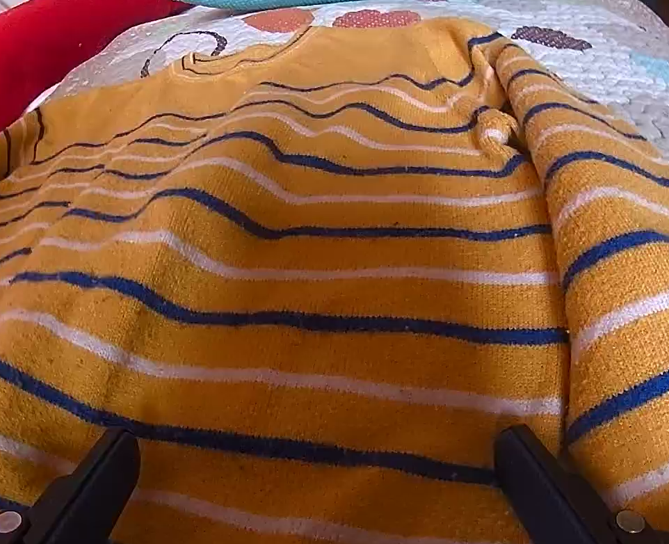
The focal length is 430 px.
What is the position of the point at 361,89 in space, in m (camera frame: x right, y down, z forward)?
(0.015, -0.100, 0.219)

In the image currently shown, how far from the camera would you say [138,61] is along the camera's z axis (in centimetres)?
43.4

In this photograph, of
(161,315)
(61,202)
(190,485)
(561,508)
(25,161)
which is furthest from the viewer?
(25,161)

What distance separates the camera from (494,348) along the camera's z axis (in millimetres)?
115

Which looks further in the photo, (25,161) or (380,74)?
(25,161)

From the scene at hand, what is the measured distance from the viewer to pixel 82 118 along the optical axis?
1.111 feet

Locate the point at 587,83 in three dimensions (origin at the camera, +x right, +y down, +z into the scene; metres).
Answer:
(0.178, -0.136, 0.243)

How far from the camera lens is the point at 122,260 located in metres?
0.133

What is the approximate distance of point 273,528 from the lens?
86 mm

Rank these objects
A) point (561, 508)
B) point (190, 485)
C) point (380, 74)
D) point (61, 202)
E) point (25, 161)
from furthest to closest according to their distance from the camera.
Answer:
point (25, 161) → point (380, 74) → point (61, 202) → point (190, 485) → point (561, 508)

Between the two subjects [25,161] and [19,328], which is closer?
[19,328]

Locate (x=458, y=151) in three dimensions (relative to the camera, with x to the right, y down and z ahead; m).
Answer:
(0.058, -0.057, 0.189)

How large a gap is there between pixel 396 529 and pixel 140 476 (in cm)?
7.2

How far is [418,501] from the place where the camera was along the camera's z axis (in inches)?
3.46

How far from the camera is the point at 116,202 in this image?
17.4 cm

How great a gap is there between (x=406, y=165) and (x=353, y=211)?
0.128ft

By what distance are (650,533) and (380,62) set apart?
0.290 metres

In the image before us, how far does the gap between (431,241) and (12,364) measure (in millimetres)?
145

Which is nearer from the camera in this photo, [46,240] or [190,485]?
[190,485]

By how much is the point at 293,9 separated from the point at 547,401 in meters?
0.500

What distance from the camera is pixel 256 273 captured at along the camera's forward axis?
149 millimetres

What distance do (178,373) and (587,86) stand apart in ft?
0.982

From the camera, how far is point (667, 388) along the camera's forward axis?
8.0 centimetres
